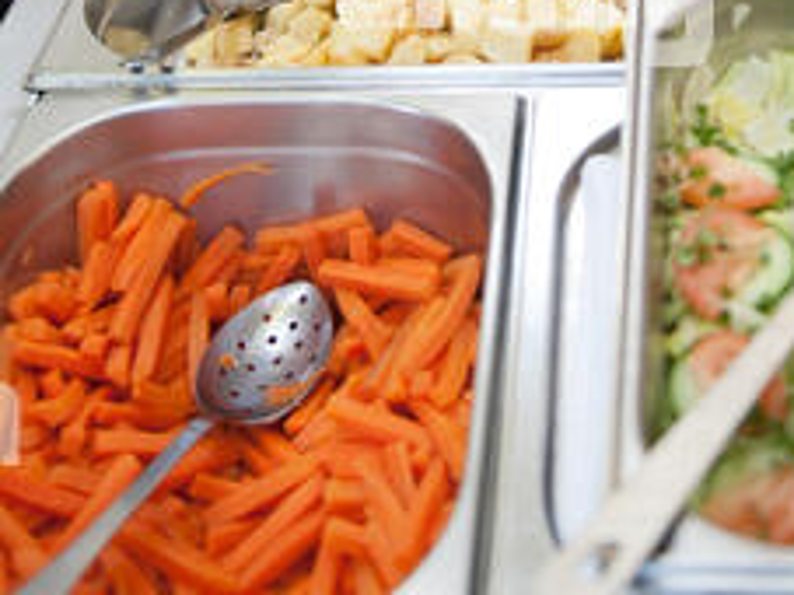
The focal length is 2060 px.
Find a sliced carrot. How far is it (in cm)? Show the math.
Location: (152, 334)
Opposite edges: (138, 390), (169, 278)
Span in the image = sqrt((169 - 138)^2 + (390 - 278)^2) = 116 px
Real span: about 5.6 cm
Depth = focal length * real span / span in the image = 2060 * 5.6 / 116 = 99.4 cm
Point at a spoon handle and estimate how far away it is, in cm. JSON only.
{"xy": [669, 474], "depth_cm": 74.1}
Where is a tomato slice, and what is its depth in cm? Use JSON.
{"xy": [774, 505], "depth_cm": 77.1}
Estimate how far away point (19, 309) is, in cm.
100.0
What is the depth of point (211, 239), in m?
1.08
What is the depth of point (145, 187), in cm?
105.8
